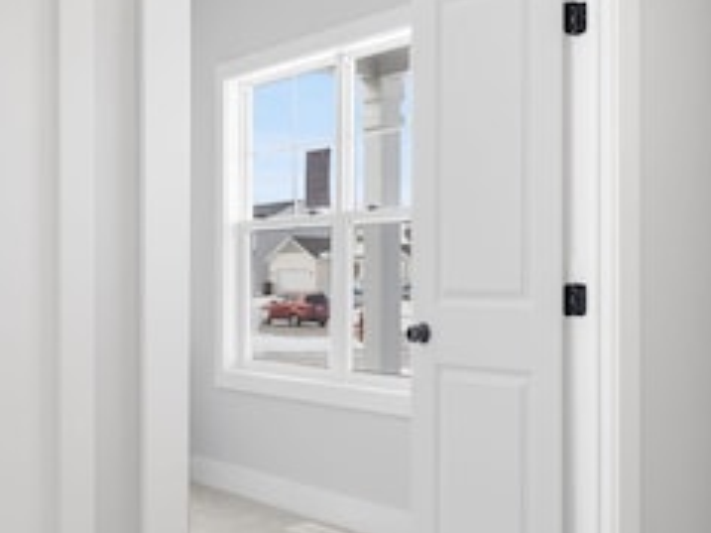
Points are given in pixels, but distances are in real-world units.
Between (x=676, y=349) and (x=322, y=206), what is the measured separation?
2.56 m

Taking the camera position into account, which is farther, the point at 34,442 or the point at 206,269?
the point at 206,269

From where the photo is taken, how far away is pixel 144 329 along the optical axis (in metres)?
1.91

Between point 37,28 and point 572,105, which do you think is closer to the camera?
point 37,28

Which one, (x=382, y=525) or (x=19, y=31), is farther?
(x=382, y=525)

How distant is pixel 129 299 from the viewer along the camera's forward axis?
191 cm

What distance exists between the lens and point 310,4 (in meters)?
4.98

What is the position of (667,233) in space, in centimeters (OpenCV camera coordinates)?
(89, -9, 290)

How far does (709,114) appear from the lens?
3039 millimetres

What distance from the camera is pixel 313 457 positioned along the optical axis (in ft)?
16.3

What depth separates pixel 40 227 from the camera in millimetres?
1815

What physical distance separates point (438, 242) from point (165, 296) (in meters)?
1.50

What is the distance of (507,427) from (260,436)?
2.54 metres

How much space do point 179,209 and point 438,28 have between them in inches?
62.4

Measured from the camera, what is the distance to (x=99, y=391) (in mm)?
1877

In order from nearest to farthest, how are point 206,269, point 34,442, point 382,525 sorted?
point 34,442, point 382,525, point 206,269

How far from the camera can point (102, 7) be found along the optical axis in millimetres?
1896

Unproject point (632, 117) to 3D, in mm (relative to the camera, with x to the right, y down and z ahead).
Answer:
(761, -406, 2810)

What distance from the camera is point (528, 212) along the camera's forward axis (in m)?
2.99

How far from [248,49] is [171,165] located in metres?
3.62

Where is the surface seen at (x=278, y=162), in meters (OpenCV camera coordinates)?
(-0.38, -0.53, 5.44)

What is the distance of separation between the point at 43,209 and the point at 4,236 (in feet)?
0.25

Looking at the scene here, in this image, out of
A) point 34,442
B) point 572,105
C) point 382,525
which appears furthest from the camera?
point 382,525
